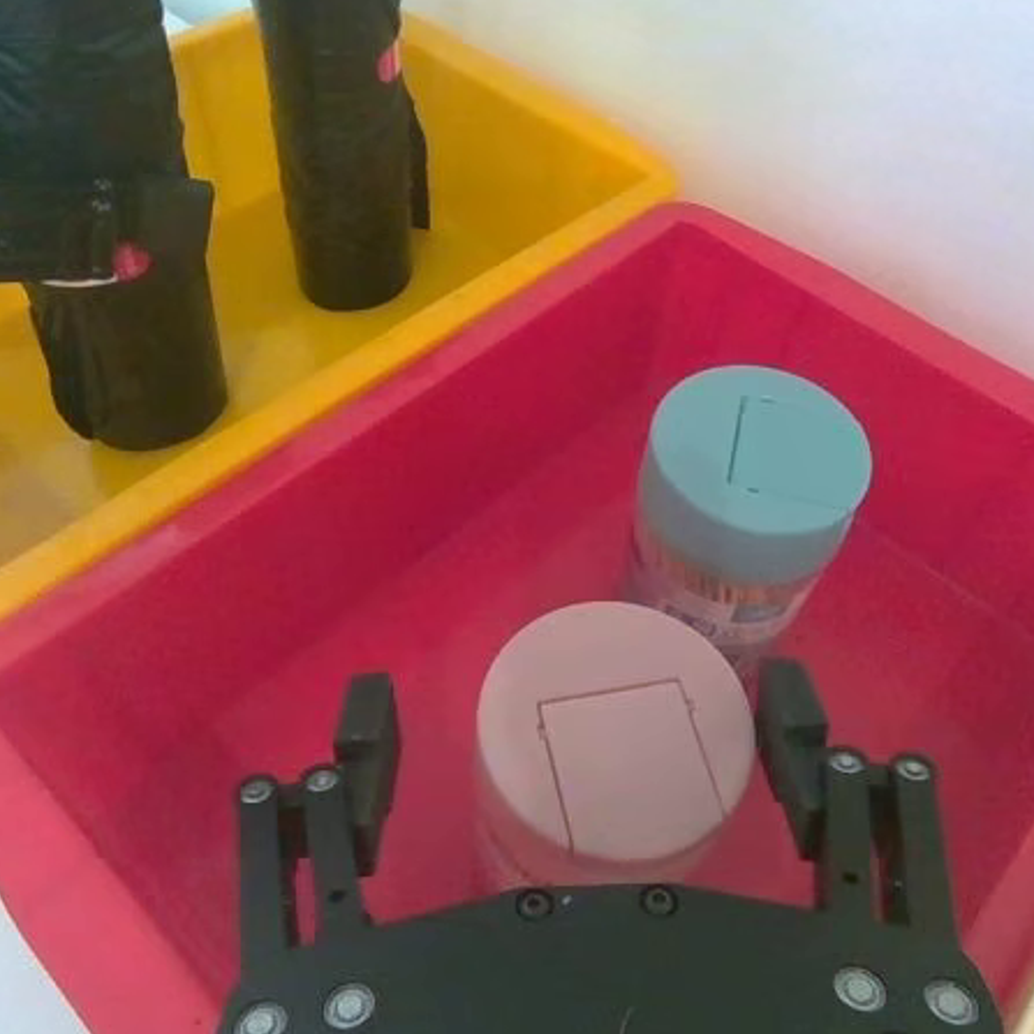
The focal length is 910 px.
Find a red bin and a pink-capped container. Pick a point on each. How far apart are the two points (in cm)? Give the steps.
Red bin: pixel (1000, 456), depth ≈ 24.0 cm
Pink-capped container: pixel (611, 780), depth ≈ 15.1 cm
Gap in the image plane ≈ 12.6 cm
Depth gap = 24.0 - 15.1 = 8.9 cm
Total distance = √(gap in the image plane² + depth gap²) = √(12.6² + 8.9²) = 15.4 cm
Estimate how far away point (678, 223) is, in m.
0.269
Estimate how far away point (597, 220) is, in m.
0.269
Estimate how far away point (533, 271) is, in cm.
25.3
